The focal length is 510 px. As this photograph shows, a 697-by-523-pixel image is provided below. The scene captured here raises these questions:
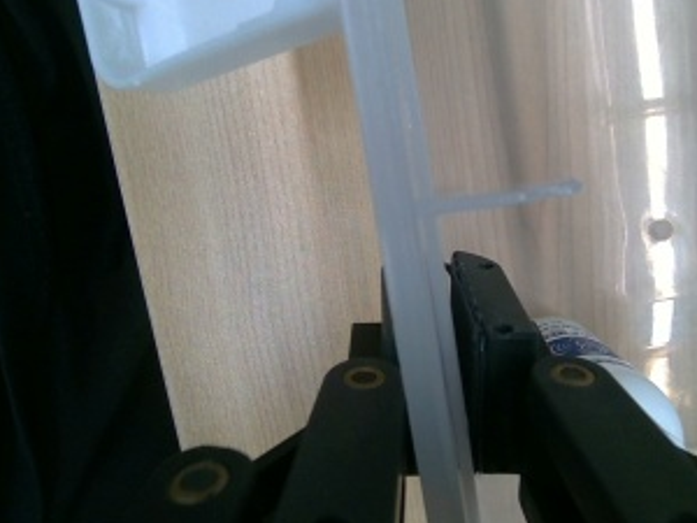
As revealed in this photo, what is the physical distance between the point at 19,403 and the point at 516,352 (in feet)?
0.643

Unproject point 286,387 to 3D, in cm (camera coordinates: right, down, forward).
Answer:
(-1.9, 3.9, 16.1)

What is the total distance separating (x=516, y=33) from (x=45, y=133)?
17.1 centimetres

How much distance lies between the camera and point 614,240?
0.470 feet

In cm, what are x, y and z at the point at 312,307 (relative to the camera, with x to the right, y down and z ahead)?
(-1.0, 1.4, 15.6)

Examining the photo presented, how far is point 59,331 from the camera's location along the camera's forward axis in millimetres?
204

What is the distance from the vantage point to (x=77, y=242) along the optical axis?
8.13 inches

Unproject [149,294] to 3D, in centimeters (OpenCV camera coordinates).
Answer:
(-6.0, 1.0, 16.1)

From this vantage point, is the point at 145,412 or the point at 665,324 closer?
the point at 665,324

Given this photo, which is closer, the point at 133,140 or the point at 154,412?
the point at 133,140

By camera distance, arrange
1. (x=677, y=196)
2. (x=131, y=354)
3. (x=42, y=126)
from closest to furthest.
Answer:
(x=677, y=196)
(x=42, y=126)
(x=131, y=354)

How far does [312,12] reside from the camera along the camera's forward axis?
6.2 cm

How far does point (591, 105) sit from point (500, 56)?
1.17 inches

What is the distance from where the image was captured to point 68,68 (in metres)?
0.203

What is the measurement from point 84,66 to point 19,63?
20 millimetres

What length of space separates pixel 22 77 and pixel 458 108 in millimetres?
159

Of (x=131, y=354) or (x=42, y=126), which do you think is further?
(x=131, y=354)

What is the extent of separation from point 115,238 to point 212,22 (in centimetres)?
16.5

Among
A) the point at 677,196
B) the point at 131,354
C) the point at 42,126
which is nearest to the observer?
the point at 677,196

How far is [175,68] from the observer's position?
0.078 metres

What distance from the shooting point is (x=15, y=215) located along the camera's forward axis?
18.9 cm

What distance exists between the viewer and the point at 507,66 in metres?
0.140

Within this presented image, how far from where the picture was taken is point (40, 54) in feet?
0.650
